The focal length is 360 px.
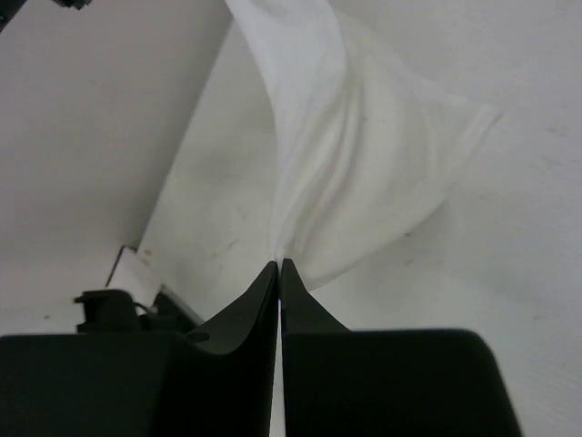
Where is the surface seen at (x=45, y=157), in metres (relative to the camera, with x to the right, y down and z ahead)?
(-0.434, -0.112, 0.620)

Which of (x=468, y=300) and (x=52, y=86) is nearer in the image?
(x=468, y=300)

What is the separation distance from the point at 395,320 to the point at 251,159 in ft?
1.098

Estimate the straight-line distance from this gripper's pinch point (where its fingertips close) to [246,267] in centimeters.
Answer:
35.6

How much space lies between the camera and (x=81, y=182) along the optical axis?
671 millimetres

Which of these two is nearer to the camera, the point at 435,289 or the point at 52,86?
the point at 435,289

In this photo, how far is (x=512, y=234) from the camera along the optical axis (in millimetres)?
292

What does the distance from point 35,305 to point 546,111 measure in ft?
2.739

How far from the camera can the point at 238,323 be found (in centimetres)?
8.3

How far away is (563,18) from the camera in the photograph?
31.3cm

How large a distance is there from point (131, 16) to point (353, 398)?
80.0 centimetres

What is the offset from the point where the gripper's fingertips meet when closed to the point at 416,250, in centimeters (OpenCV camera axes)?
(12.3, 0.9, 19.3)

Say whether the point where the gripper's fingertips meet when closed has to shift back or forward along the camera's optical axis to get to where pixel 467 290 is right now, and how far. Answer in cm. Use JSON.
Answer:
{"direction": "forward", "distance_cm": 15.3}

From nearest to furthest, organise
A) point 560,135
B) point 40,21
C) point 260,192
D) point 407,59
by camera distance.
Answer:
point 560,135 → point 407,59 → point 260,192 → point 40,21

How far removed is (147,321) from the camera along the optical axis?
19.26 inches

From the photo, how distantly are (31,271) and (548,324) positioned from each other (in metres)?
0.775

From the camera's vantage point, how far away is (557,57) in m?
0.306

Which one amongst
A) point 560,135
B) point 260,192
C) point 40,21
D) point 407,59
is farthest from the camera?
point 40,21

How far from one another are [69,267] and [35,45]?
0.393m

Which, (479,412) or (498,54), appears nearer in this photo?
(479,412)

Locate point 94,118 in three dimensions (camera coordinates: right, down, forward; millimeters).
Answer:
(-368, -191, 658)

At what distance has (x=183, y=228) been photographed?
2.096 feet

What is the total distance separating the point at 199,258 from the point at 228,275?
8.5 cm

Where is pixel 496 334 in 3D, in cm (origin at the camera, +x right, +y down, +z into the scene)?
(16.1, 8.9, 28.0)

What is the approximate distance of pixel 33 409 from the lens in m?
0.030

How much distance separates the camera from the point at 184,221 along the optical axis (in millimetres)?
644

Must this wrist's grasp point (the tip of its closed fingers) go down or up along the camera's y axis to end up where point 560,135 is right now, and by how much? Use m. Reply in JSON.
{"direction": "up", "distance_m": 0.090}
